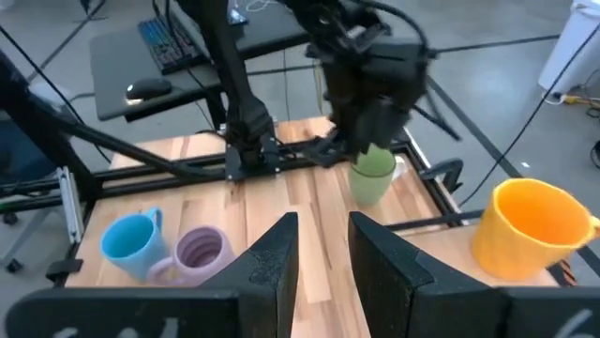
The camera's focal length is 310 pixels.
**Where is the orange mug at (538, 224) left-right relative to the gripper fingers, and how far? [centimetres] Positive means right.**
27.2

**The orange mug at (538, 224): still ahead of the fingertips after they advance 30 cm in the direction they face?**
No

